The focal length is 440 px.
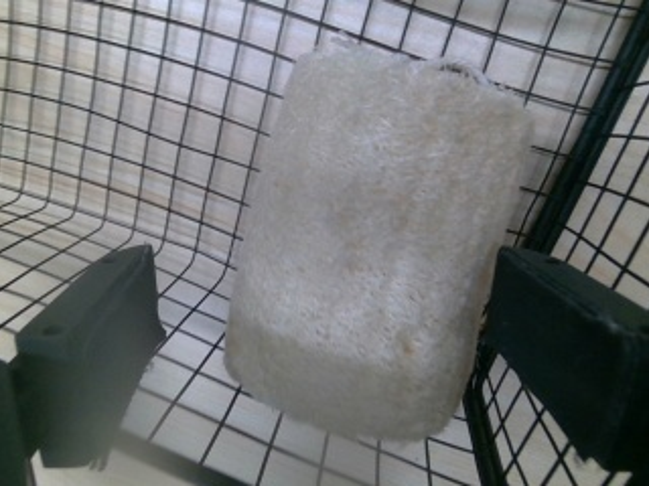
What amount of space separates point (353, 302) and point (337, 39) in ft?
0.27

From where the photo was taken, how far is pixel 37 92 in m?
0.16

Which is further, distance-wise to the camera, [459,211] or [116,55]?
[116,55]

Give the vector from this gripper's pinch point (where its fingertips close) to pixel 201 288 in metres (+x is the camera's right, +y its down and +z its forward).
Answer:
(-0.046, 0.012, 0.057)

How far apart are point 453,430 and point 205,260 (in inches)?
4.43

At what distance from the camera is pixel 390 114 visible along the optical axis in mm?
86

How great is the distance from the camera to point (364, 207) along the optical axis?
0.298 feet

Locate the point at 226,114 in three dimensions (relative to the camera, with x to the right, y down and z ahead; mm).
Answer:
(-34, -44, 149)

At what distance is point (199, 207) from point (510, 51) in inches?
4.38

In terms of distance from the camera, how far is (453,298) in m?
0.10

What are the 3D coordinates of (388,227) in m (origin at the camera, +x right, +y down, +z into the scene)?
(0.013, -0.003, 0.091)

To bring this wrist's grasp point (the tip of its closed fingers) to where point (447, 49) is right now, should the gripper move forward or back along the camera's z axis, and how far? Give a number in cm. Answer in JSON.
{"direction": "forward", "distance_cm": 2.1}

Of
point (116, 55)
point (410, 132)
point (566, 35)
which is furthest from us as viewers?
point (116, 55)

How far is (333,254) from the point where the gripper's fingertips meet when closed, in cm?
2.1

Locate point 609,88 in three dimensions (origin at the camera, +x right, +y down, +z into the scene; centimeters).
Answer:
(7.7, -4.2, 12.7)

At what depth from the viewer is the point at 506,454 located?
0.548 feet

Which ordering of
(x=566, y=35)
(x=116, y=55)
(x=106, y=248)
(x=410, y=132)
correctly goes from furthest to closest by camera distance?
(x=106, y=248) > (x=116, y=55) > (x=566, y=35) > (x=410, y=132)

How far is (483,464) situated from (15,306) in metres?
0.20

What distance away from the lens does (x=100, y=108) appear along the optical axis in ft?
0.51

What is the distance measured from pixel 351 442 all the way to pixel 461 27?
5.99 inches

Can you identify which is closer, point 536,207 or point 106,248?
point 536,207

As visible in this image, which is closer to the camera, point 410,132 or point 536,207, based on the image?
point 410,132

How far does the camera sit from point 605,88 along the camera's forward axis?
0.13 meters

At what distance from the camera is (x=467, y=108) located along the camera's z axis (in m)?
0.09

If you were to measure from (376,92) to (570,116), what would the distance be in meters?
0.07

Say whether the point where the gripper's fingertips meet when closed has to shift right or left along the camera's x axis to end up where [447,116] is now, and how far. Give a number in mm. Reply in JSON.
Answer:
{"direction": "right", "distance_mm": 25}

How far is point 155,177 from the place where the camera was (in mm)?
160
